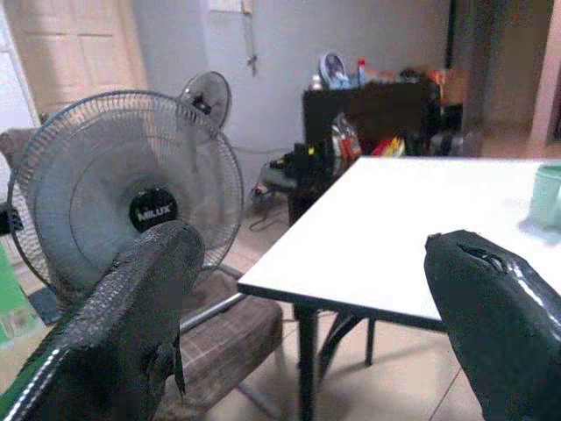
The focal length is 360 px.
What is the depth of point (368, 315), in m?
0.383
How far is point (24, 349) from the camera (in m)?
0.343
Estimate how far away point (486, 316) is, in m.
0.072
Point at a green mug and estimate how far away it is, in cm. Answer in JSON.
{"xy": [546, 197], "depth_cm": 49.8}
